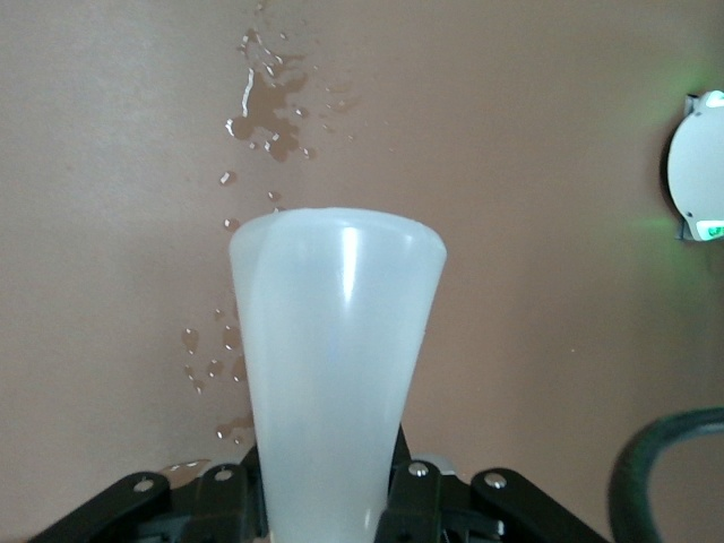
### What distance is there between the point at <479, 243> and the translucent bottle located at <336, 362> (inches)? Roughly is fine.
Roughly 15 in in a straight line.

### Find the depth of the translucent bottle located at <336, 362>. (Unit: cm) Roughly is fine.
11 cm, roughly.

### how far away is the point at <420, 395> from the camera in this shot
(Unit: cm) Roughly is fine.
Approximately 44 cm.

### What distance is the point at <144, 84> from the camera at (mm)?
About 326 mm from the camera.

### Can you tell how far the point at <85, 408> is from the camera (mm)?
Its depth is about 330 mm.

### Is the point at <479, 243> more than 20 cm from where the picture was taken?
yes

